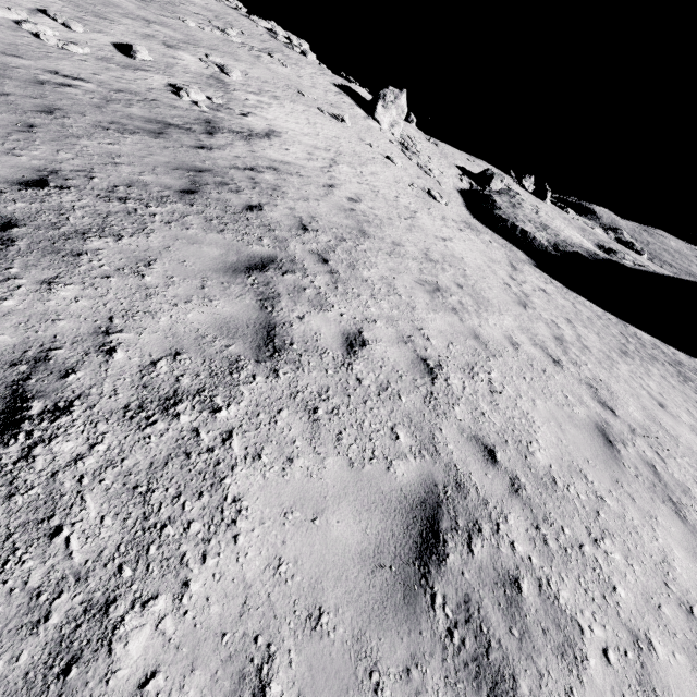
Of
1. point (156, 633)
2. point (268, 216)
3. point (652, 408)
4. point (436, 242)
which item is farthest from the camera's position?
point (436, 242)

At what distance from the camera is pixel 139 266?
4105 mm

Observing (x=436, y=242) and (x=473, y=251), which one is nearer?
(x=436, y=242)

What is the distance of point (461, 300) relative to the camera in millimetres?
7887

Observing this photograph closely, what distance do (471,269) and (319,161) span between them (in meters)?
8.21

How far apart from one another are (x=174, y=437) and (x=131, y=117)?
1061 centimetres

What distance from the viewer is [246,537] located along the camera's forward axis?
2.28m

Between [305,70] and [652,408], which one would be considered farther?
[305,70]

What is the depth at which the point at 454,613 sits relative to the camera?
238 cm

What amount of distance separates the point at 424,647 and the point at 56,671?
6.32 ft

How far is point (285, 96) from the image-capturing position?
21.0 m

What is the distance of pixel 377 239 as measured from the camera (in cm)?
897

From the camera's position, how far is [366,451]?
10.5ft

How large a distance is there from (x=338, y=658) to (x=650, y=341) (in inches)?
974

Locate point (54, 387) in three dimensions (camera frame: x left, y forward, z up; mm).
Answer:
(2176, 2584, -287)

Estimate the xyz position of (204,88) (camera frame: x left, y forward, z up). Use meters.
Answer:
(6.21, 14.99, 11.17)

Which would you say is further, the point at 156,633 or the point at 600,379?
the point at 600,379

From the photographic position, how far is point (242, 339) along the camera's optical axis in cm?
377

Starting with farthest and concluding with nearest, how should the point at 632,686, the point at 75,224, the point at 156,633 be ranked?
1. the point at 75,224
2. the point at 632,686
3. the point at 156,633

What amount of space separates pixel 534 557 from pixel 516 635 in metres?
0.72

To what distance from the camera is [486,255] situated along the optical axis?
15438 mm

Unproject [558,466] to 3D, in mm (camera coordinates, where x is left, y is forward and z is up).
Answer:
(-2493, 4145, -1405)

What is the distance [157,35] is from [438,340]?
75.0 feet
